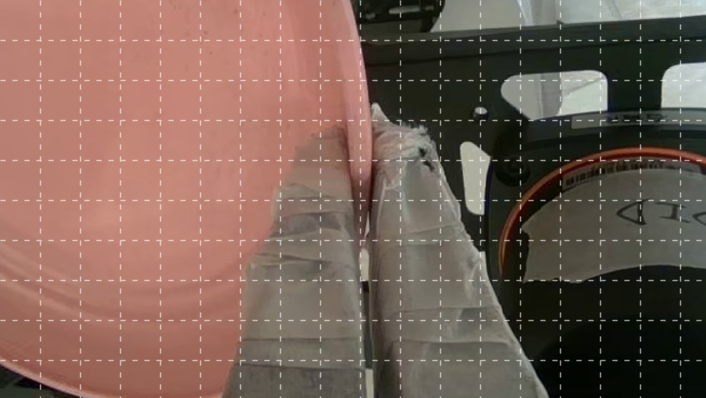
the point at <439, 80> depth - 25 centimetres.
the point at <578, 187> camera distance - 23 centimetres.
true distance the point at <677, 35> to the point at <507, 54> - 5 centimetres.
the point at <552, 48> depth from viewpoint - 24 centimetres.
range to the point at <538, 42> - 24 centimetres.
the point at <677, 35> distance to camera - 23 centimetres.
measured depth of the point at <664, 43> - 22 centimetres.
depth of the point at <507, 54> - 24 centimetres.
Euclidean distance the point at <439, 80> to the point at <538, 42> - 4 centimetres.
